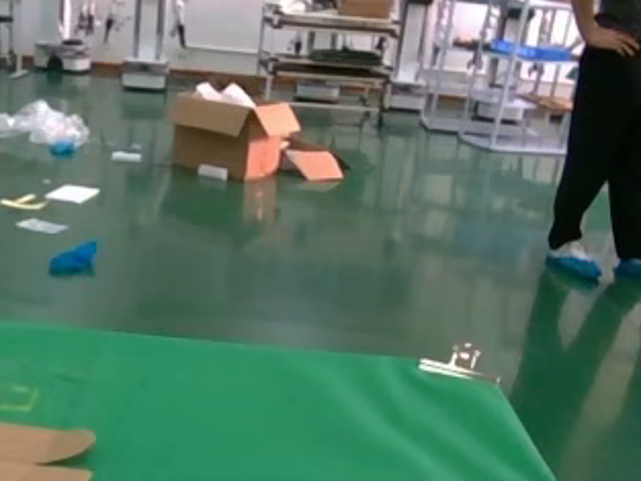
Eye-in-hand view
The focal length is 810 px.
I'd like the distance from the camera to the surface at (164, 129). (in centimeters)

About 514.5 cm.

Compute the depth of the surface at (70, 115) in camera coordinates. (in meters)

About 5.212 m.

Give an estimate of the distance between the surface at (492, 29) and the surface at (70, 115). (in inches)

About 120.8 in.

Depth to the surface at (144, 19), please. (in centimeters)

About 596.9 cm.

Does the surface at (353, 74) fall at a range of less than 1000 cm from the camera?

Yes.

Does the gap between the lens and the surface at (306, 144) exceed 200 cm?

Yes.

